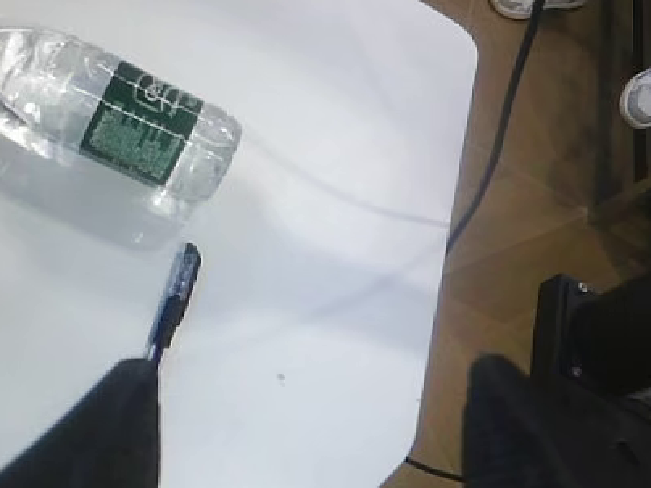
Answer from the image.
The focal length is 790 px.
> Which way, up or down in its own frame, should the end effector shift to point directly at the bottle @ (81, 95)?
down
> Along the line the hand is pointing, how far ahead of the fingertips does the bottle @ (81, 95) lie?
around 351 millimetres
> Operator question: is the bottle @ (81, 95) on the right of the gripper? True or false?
false
